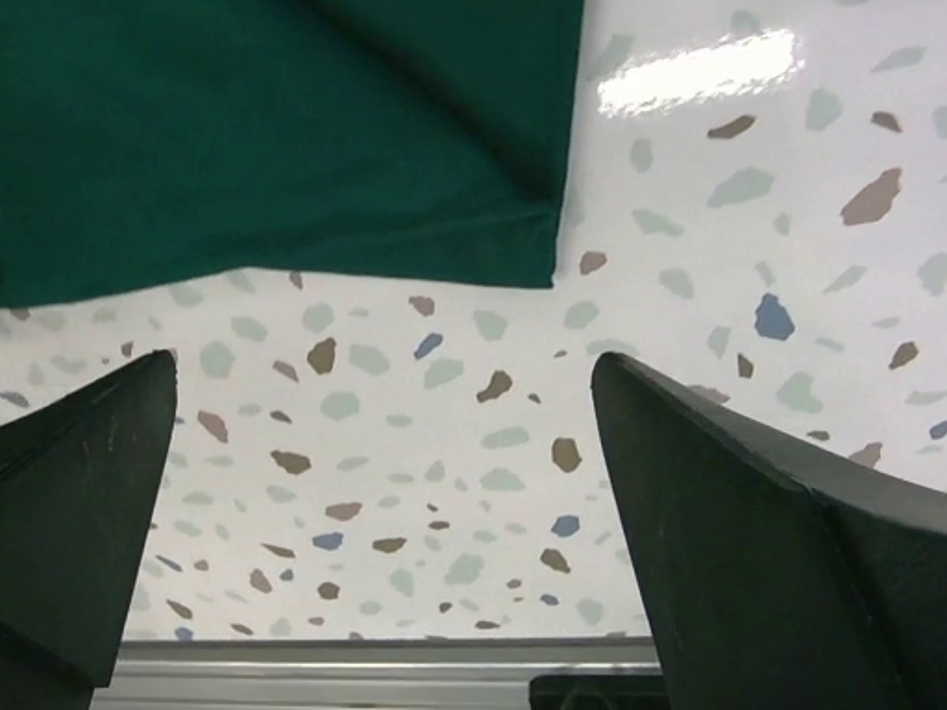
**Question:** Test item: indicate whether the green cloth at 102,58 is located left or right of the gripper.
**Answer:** left

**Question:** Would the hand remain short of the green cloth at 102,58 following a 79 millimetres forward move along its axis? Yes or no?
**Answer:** Yes.

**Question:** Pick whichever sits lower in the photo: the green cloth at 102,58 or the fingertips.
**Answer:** The fingertips.

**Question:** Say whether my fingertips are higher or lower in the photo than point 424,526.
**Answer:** Higher.

